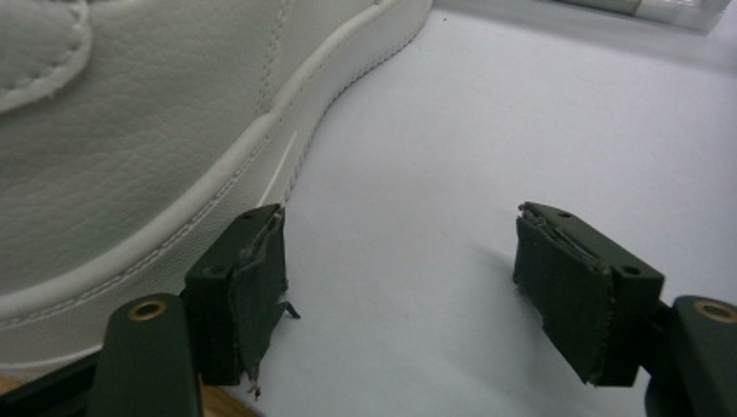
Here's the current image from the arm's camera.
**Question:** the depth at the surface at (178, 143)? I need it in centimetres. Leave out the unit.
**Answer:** 7.3

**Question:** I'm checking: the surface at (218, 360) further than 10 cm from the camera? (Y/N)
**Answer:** N

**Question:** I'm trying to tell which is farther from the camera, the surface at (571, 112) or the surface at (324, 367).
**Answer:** surface at (571, 112)

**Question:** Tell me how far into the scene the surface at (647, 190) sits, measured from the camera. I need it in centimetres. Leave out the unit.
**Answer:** 12.7

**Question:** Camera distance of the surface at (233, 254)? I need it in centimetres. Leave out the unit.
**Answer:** 6.8

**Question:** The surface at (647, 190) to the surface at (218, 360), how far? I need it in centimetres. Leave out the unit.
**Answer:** 14.0

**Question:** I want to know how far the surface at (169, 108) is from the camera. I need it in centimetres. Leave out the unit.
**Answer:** 6.8

